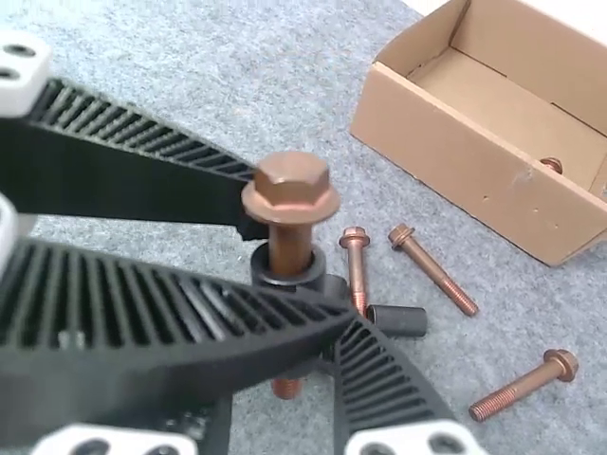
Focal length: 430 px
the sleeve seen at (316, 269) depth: 100mm
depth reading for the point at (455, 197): 326mm
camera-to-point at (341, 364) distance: 98mm
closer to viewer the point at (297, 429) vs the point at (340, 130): the point at (297, 429)
